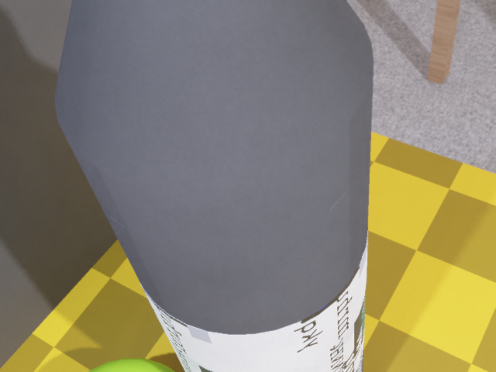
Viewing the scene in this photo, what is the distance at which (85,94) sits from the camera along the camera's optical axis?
15.1cm

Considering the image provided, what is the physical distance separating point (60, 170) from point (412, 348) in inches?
8.78

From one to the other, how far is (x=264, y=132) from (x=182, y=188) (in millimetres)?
23

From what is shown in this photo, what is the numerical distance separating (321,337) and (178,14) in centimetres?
13.5

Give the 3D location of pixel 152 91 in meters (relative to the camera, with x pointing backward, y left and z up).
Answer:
(-0.140, 0.021, 0.021)

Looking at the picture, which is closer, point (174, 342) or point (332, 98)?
point (332, 98)

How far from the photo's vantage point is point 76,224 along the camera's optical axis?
390mm

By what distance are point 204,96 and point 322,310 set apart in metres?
0.100

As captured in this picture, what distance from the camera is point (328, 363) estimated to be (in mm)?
246

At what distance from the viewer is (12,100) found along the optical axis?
31.3 cm

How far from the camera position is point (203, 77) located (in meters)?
0.137

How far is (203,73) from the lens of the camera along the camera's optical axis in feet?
0.449

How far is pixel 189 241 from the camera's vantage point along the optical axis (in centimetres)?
16.6

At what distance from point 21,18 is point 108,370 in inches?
6.74

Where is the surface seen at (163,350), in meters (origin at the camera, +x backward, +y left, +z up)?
(-0.377, 0.050, -0.098)

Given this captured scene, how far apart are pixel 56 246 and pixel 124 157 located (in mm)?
252

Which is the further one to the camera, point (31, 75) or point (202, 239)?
point (31, 75)

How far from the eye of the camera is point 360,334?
269 millimetres

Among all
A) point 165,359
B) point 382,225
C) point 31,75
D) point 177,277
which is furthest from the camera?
point 382,225

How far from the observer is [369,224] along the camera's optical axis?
1.357 ft

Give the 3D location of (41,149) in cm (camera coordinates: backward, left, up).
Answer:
(-34.1, 11.1, 1.9)

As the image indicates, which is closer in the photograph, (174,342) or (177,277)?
(177,277)

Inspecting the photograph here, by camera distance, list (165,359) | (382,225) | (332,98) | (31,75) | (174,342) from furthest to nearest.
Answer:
(382,225) → (165,359) → (31,75) → (174,342) → (332,98)
